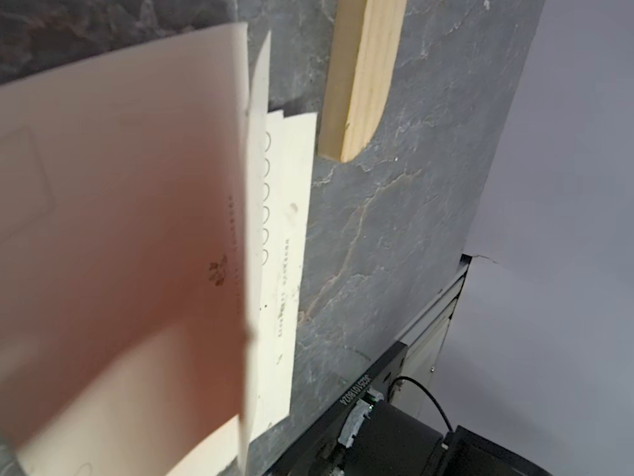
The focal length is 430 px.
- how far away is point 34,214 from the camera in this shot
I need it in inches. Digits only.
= 3.2
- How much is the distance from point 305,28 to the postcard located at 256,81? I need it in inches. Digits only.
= 1.3
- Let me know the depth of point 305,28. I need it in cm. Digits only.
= 14.7
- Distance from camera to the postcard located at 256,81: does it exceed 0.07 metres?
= yes
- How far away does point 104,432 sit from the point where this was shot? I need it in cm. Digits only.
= 11.4
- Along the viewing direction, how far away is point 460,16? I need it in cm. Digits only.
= 26.9
